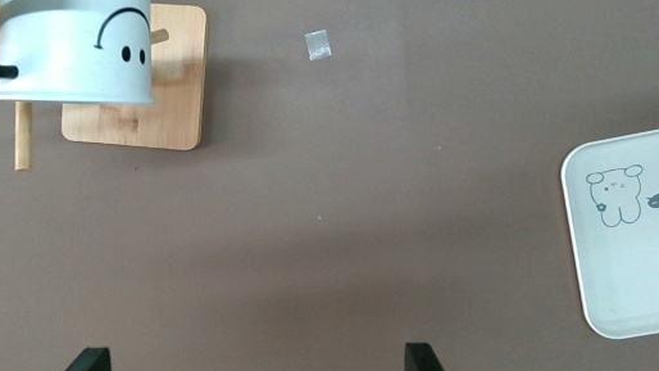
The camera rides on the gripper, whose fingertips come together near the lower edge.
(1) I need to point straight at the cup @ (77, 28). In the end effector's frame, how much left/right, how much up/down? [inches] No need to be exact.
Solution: You'd move 4 inches to the left and 5 inches up.
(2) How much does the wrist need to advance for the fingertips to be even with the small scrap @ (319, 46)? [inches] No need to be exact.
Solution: That'd be 16 inches.
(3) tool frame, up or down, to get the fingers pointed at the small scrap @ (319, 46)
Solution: You'd move up.
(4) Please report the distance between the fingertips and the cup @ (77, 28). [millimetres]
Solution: Looks like 185 millimetres.
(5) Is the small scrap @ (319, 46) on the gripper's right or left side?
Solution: Right, as far as I can tell.
